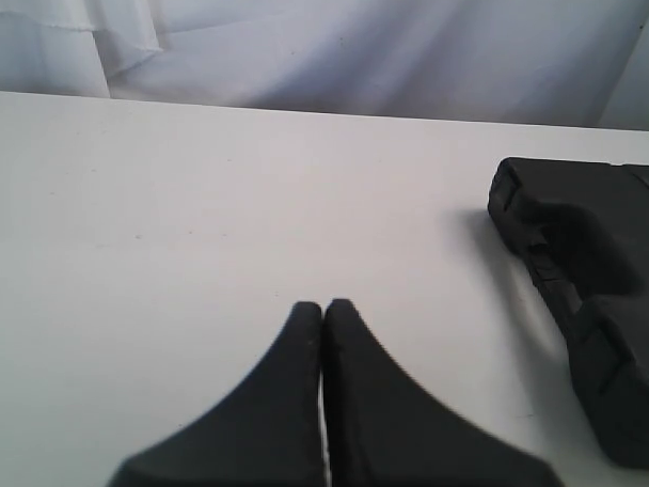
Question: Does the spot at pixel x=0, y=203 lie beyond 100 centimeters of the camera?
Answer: no

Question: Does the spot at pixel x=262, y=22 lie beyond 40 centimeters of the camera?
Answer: yes

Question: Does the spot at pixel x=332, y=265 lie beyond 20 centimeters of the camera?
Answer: yes

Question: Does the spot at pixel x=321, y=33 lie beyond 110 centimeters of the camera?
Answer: no

